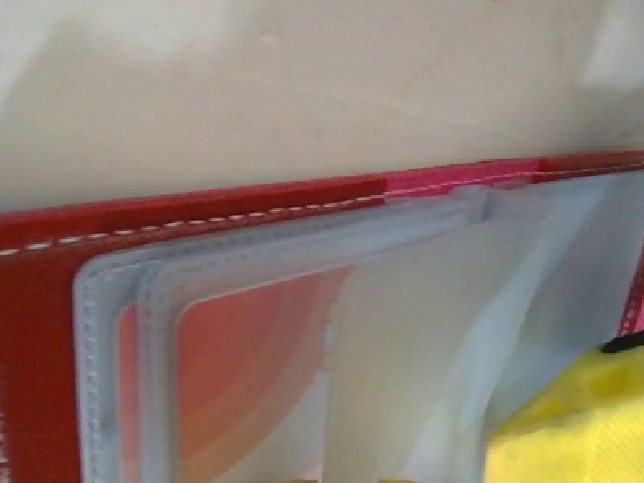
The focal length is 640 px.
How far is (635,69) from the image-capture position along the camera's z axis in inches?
5.37

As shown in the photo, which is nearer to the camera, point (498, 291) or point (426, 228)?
point (426, 228)

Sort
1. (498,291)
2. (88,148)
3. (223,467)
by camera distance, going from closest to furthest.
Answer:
(88,148)
(223,467)
(498,291)

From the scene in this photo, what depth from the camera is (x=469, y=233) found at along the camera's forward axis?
11.3 cm

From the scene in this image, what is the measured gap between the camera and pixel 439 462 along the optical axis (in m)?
0.129

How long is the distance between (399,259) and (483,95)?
0.031 meters

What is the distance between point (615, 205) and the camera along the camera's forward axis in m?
0.146

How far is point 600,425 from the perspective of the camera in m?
0.117

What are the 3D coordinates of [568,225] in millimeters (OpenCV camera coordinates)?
(53, -3, 136)

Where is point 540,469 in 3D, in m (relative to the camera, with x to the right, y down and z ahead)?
(0.043, 0.044, 0.121)

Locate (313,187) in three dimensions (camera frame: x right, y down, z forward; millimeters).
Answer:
(-1, -7, 89)

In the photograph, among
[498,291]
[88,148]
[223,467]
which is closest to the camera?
[88,148]

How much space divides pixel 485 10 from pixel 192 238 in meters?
0.059

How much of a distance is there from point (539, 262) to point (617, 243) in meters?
0.034

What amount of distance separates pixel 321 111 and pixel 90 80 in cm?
3.1

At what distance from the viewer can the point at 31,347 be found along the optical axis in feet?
0.220

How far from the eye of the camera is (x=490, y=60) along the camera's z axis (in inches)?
4.15

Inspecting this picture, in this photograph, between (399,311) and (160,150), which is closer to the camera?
(160,150)

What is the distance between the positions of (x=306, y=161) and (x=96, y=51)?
3.1cm

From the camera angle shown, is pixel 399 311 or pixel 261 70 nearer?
pixel 261 70

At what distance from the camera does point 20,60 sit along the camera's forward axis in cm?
6.2

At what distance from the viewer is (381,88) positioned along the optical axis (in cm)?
9.2

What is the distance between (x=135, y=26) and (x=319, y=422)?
2.51 inches
